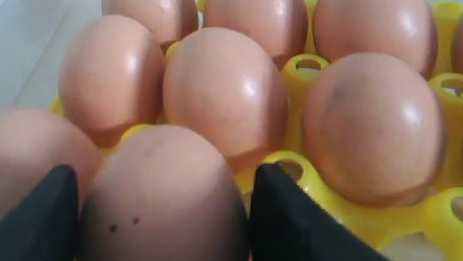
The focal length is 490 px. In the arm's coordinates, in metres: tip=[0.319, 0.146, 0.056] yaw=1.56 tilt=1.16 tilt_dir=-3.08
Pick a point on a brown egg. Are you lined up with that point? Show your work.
Brown egg: pixel (165, 250)
Where the gripper would land, going straight down: (167, 198)
Error right in the picture ≈ 0.001 m
Error up in the picture ≈ -0.019 m
Picture right, in the arm's axes = (cos(yaw), sin(yaw)) = (cos(1.56), sin(1.56)) = (0.011, 1.000)
Picture up, in the arm's axes = (-sin(yaw), cos(yaw)) = (-1.000, 0.011)
Move = error right * picture right + error up * picture up = 0.001 * (0.011, 1.000) + (-0.019) * (-1.000, 0.011) = (0.019, 0.001) m
Target = tip + move = (0.319, 0.146) + (0.019, 0.001) = (0.338, 0.147) m
Distance to move = sqrt(0.019^2 + 0.001^2) = 0.019 m
Lined up (within 0.02 m)? 0.019 < 0.02, so yes
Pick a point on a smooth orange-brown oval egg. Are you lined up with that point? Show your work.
Smooth orange-brown oval egg: pixel (255, 0)
Where the gripper would land, going straight down: (167, 198)
Error right in the picture ≈ 0.032 m
Error up in the picture ≈ 0.085 m
Picture right, in the arm's axes = (cos(yaw), sin(yaw)) = (cos(1.56), sin(1.56)) = (0.011, 1.000)
Picture up, in the arm's axes = (-sin(yaw), cos(yaw)) = (-1.000, 0.011)
Move = error right * picture right + error up * picture up = 0.032 * (0.011, 1.000) + 0.085 * (-1.000, 0.011) = (-0.085, 0.033) m
Target = tip + move = (0.319, 0.146) + (-0.085, 0.033) = (0.234, 0.179) m
Distance to move = sqrt((-0.085)^2 + 0.033^2) = 0.091 m
Lined up (within 0.02 m)? 0.091 >= 0.02, so no
